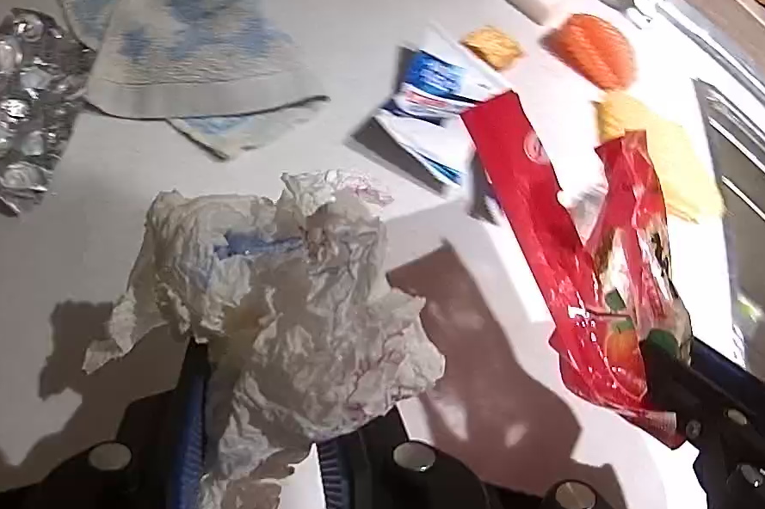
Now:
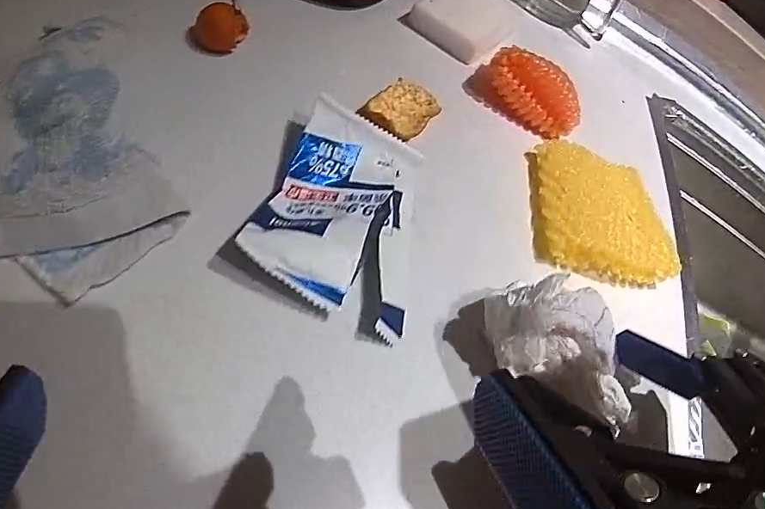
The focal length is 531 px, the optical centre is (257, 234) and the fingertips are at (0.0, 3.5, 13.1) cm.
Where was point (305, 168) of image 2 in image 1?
[421, 79]
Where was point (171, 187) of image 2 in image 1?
[314, 75]
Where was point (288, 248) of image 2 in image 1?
[416, 133]
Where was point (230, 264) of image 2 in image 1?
[361, 144]
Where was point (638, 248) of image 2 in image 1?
[686, 185]
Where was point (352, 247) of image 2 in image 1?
[466, 141]
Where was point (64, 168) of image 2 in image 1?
[231, 42]
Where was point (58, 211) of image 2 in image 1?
[219, 80]
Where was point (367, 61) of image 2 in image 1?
[458, 10]
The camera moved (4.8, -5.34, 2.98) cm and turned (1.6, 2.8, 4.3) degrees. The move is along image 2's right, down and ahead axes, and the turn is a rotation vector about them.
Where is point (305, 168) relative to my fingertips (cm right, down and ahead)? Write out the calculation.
Match in image 1: (421, 79)
Lens distortion: too large to triangulate
Depth ≈ 25.3 cm
Right of the camera = (x - centre x) × depth / focal length = (305 - 257) × 25.3 / 531 = 2.3 cm
Down from the camera = (y - centre y) × depth / focal length = (168 - 234) × 25.3 / 531 = -3.1 cm
From the fingertips = (right, down, depth) - fingertips = (2.3, -3.1, 25.3) - (0.0, 3.5, 13.1) = (2.3, -6.6, 12.2) cm
Between the fingers? no
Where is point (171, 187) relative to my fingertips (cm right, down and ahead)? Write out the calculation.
Match in image 1: (314, 75)
Lens distortion: small
Without the rotation = (314, 75) rotated by (-1.6, -2.8, -4.3) degrees = (276, 89)
Shift in x = 276 - 171 = 105 px
Pixels from centre = 276 - 257 = 19 px
Depth = (focal length × move right - pixels from centre × move ahead) / shift = (531 × 4.8 - 19 × 2.98) / 105 = (2548.8 - 56.62) / 105 = 2492.18 / 105 = 23.7 cm
Right of the camera = (x - centre x) × depth / focal length = (171 - 257) × 23.7 / 531 = -3.8 cm
Down from the camera = (y - centre y) × depth / focal length = (187 - 234) × 23.7 / 531 = -2.1 cm
From the fingertips = (right, down, depth) - fingertips = (-3.8, -2.1, 23.7) - (0.0, 3.5, 13.1) = (-3.8, -5.6, 10.6) cm
Between the fingers? no
